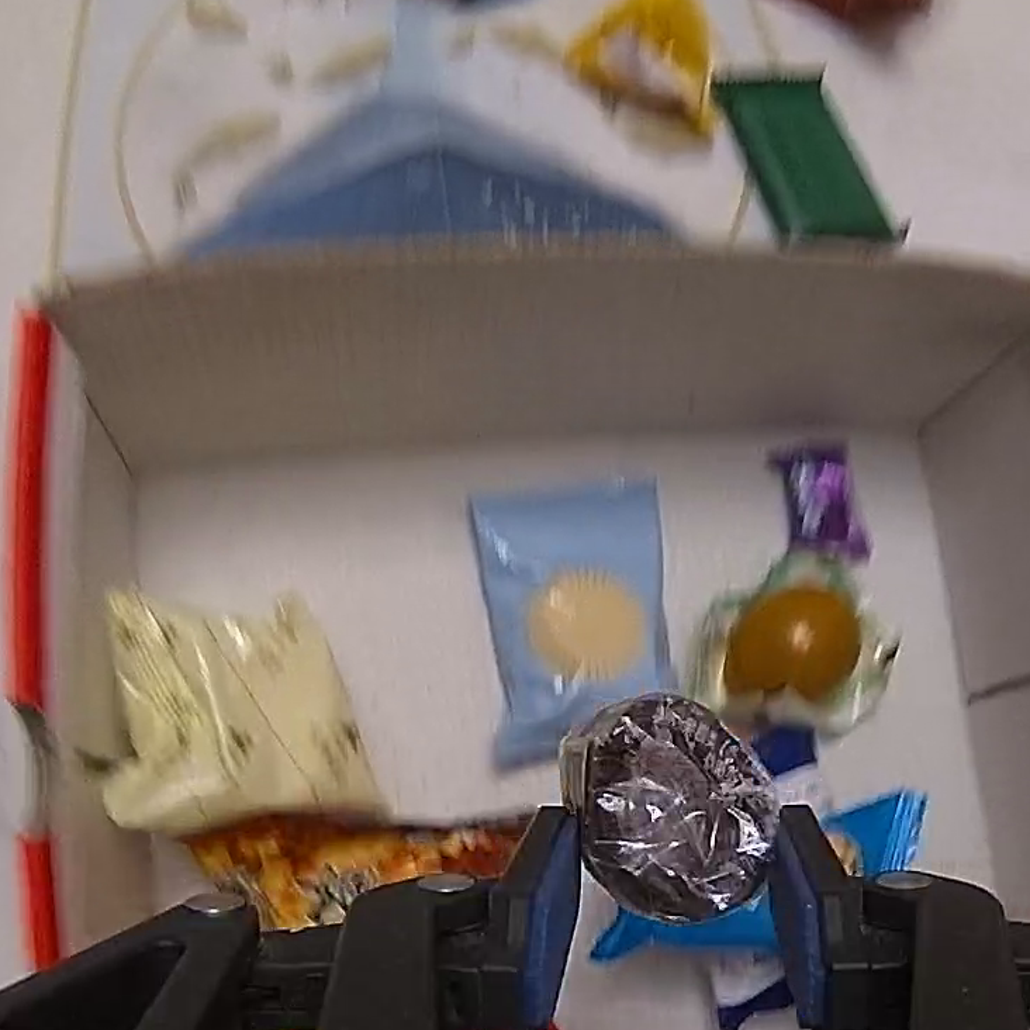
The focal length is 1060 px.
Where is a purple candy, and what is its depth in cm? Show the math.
Location: (821, 491)
Opposite edges: (806, 446), (832, 557)
Apparent size = √((832 - 806)² + (557 - 446)²) = 114 px
Real size ≈ 3.9 cm
Distance from the camera = focal length × real size / apparent size = 1060 × 3.9 / 114 = 36.3 cm
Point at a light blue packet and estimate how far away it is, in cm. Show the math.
Location: (570, 562)
Opposite edges: (491, 631), (663, 613)
Apparent size = √((663 - 491)² + (631 - 613)²) = 173 px
Real size ≈ 5.3 cm
Distance from the camera = focal length × real size / apparent size = 1060 × 5.3 / 173 = 32.5 cm
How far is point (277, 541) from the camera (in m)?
0.31
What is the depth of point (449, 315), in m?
0.26
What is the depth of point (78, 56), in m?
0.34
